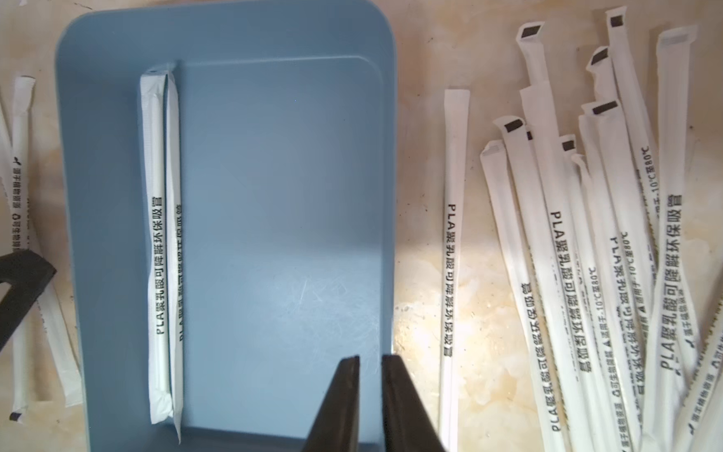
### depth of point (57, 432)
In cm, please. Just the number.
22.0

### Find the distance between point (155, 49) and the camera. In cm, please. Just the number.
16.3

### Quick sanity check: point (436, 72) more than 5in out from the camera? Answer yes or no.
Yes

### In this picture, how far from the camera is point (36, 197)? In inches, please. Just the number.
8.2

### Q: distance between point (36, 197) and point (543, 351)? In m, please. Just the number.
0.369

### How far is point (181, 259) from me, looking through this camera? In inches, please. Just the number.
7.5

